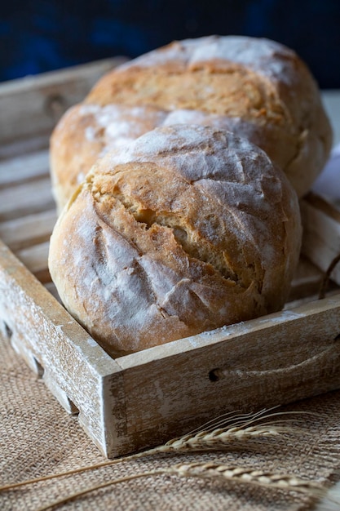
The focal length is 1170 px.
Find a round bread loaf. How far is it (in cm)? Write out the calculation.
Position in the image: (205, 97)
Edge pixels: (58, 124), (320, 97)
Size in the image = √((320 - 58)² + (124 - 97)²) = 263 px
Actual size ≈ 21.0 cm
Distance from the camera = focal length × actual size / size in the image = 1170 × 21.0 / 263 = 93.4 cm
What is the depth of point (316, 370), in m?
0.782
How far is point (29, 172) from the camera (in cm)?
112.0
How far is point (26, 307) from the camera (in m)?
0.799
